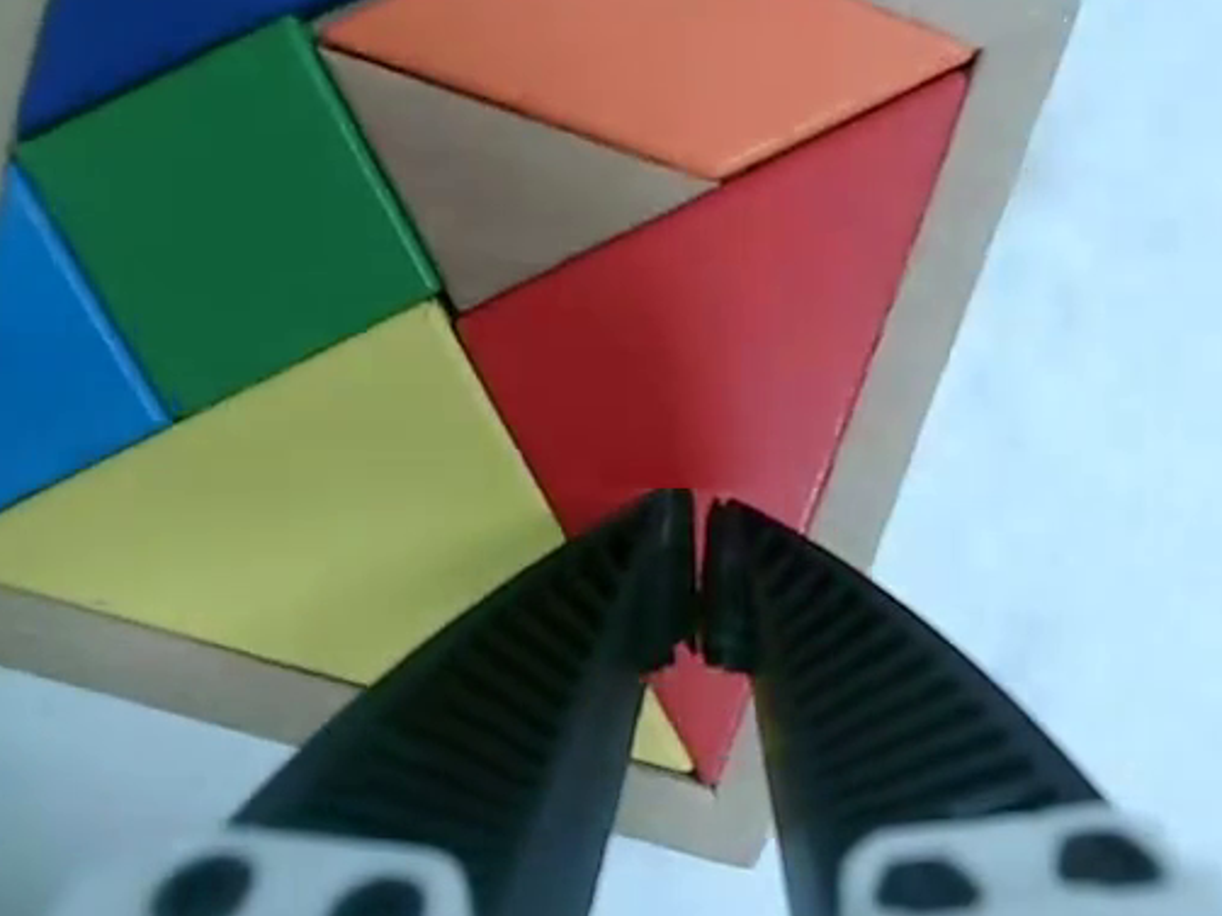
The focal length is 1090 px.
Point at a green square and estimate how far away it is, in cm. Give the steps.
Location: (219, 215)
Edges: (155, 77), (298, 361)
Apparent span = sqrt((298 - 155)^2 + (361 - 77)^2) = 318 px
True span: about 3.5 cm
Distance from the camera = focal length * true span / apparent span = 1090 * 3.5 / 318 = 12.0 cm
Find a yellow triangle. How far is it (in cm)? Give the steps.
Location: (307, 504)
Edges: (185, 419), (311, 671)
Apparent span = sqrt((311 - 185)^2 + (671 - 419)^2) = 282 px
True span: about 3.5 cm
Distance from the camera = focal length * true span / apparent span = 1090 * 3.5 / 282 = 13.5 cm
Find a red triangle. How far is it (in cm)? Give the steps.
Location: (730, 336)
Edges: (708, 195), (835, 450)
Apparent span = sqrt((835 - 708)^2 + (450 - 195)^2) = 285 px
True span: about 3.6 cm
Distance from the camera = focal length * true span / apparent span = 1090 * 3.6 / 285 = 13.8 cm
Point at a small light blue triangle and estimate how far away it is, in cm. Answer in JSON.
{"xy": [13, 375], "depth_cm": 12.8}
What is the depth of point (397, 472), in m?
0.136
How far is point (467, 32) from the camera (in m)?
0.125
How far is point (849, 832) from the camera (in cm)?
8.1
